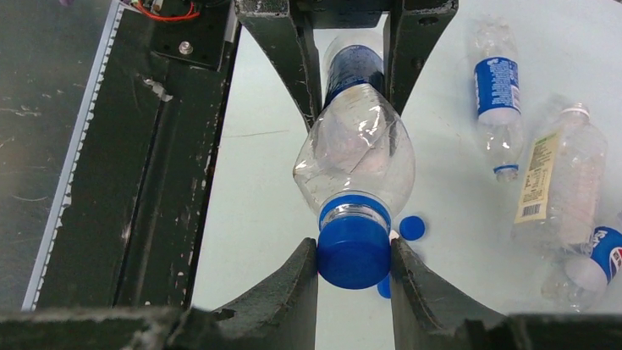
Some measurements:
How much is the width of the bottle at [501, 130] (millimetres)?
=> Roughly 55 mm.
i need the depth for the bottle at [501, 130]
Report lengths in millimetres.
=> Roughly 487 mm.
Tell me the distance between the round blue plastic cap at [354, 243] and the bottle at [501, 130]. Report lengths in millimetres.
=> Roughly 418 mm.
